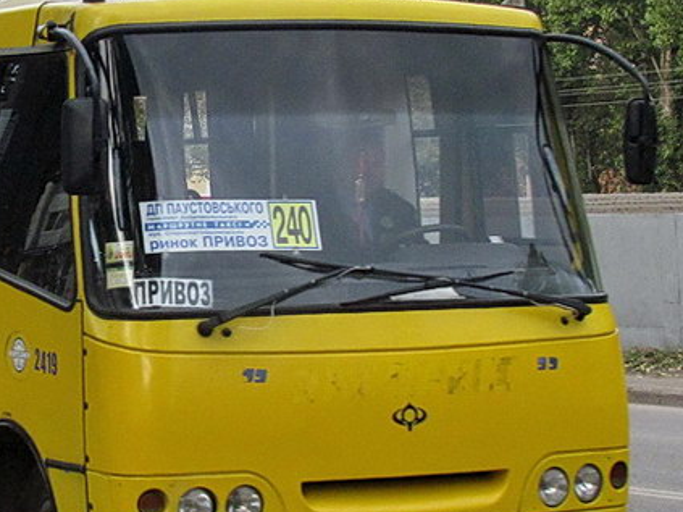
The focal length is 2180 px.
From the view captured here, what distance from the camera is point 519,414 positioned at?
28.2 feet

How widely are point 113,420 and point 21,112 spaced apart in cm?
168

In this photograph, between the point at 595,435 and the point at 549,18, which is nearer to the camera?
the point at 595,435

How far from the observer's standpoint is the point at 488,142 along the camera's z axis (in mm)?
8946

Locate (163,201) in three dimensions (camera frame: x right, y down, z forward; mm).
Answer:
(-676, -209, 8284)

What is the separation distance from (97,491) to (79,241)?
3.16ft

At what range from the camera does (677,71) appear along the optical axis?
51.5 metres

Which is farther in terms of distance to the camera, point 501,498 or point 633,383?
point 633,383

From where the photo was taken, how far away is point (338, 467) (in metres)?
8.25

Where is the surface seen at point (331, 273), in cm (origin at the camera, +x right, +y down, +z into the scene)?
(-4, 7, 835)

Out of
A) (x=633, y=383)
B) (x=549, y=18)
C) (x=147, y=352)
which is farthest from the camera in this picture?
(x=549, y=18)

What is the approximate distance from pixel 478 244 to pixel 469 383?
624 millimetres

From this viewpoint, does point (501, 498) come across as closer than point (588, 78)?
Yes

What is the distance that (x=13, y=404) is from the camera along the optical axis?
8864 mm

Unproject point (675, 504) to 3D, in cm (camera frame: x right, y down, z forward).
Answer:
(195, 145, 1297)

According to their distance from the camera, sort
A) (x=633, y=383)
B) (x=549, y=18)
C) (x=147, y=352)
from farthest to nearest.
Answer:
(x=549, y=18), (x=633, y=383), (x=147, y=352)

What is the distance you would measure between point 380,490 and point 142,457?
37.6 inches

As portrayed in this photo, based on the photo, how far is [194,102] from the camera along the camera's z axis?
8.48 metres

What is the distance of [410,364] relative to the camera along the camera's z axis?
328 inches

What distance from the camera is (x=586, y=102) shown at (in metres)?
54.4

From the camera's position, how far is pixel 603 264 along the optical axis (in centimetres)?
2639

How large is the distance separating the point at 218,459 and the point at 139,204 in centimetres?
102

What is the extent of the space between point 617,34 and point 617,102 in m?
1.80
